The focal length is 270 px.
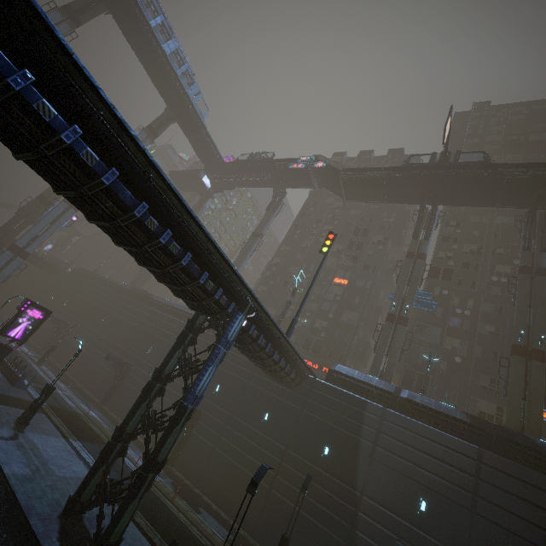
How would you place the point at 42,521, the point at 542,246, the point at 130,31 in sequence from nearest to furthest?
the point at 42,521, the point at 542,246, the point at 130,31

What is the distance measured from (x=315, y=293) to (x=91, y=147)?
38.2m

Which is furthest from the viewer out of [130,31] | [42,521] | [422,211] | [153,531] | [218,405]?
[130,31]

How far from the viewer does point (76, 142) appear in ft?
24.8

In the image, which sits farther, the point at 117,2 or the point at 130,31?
the point at 130,31

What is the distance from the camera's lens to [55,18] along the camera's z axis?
33875 millimetres

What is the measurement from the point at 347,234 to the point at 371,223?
447cm

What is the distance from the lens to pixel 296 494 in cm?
1989

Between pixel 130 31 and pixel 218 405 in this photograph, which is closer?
pixel 218 405

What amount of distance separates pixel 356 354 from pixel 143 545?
103 feet

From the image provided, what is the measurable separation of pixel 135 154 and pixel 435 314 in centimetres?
3572

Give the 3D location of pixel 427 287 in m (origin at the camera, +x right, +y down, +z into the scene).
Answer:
(20.31, 1.85, 35.81)

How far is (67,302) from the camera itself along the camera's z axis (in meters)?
46.8

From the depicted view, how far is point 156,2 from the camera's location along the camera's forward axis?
39.4 metres

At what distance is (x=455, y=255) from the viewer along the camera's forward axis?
37062 millimetres

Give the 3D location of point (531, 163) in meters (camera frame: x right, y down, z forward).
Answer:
(25.77, -10.95, 27.27)

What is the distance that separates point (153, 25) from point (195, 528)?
5540 centimetres

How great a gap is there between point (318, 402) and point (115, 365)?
2309cm

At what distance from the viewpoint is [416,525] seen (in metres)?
17.0

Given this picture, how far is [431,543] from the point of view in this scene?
53.2 ft

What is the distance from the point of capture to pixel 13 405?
744 inches

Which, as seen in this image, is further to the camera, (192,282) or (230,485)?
(230,485)

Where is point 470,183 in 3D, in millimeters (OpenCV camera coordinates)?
(22280, -10057, 30797)
